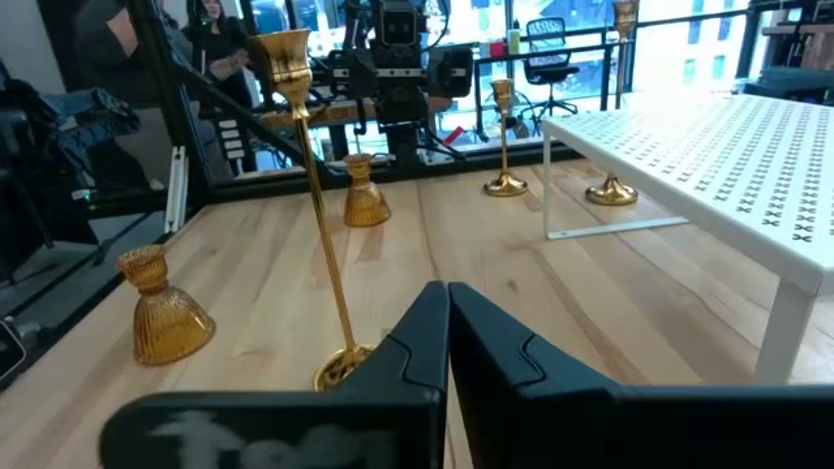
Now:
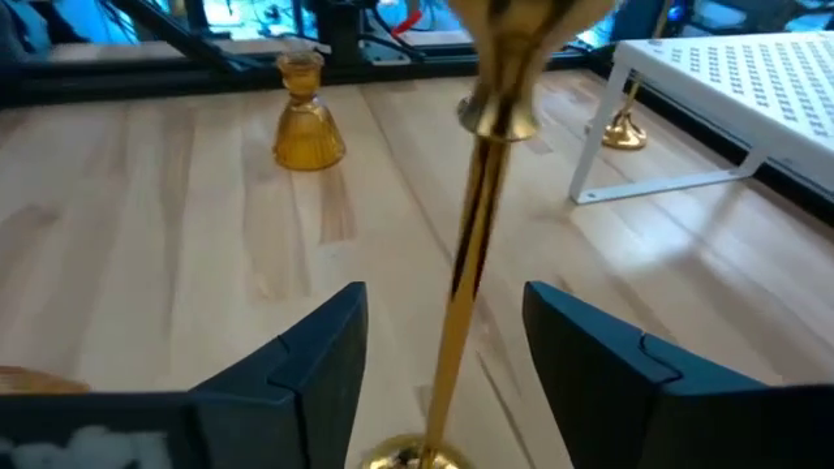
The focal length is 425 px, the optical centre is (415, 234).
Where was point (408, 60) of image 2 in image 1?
[452, 160]
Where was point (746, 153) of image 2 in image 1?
hidden
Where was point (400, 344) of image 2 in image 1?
[383, 310]
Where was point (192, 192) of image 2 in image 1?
[289, 239]
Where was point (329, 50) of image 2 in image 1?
[394, 157]
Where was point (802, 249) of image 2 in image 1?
[745, 264]
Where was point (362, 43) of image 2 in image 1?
[419, 151]
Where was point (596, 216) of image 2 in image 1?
[561, 246]
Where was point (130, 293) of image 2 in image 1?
[242, 284]
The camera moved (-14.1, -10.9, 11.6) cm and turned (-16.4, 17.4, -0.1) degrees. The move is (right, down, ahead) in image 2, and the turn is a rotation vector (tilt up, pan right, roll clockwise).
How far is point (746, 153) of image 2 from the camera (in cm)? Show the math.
Same point in image 1: hidden, so can't triangulate
Depth ≈ 43.9 cm
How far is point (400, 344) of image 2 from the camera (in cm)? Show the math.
Same point in image 1: (383, 310)
Lens distortion: small
Without the rotation = (383, 310) rotated by (16.4, -17.4, 0.1) degrees = (246, 187)
Shift in y = 187 − 344 = -157 px
Pixels from centre = 187 − 234 = -47 px
Depth = (focal length × move down − pixels from centre × move ahead) / shift = (425 × (-10.9) − (-47) × 11.6) / (-157) = (-4632.5 − (-545.2)) / (-157) = -4087.3 / (-157) = 26.0 cm
